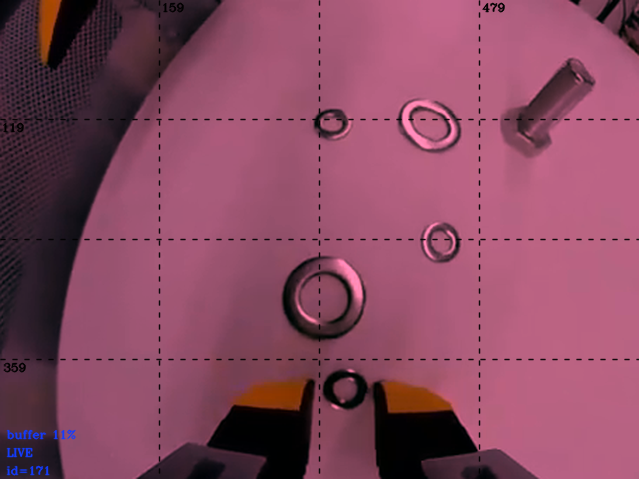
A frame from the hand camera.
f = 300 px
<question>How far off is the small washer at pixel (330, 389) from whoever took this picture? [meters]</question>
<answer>Looks like 0.119 metres.</answer>
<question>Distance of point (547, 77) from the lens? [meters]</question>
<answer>0.160 metres, roughly.</answer>
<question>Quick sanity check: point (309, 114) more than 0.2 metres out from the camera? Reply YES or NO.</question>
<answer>NO</answer>
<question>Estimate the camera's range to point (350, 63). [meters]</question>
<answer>0.161 metres from the camera.</answer>
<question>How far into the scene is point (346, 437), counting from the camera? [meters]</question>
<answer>Around 0.113 metres.</answer>
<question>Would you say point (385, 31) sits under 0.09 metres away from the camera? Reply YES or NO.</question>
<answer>NO</answer>
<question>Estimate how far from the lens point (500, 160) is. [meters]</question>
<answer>The depth is 0.142 metres.</answer>
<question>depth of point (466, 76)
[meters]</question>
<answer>Estimated at 0.158 metres.</answer>
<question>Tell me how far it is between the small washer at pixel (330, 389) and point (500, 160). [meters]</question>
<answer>Roughly 0.149 metres.</answer>
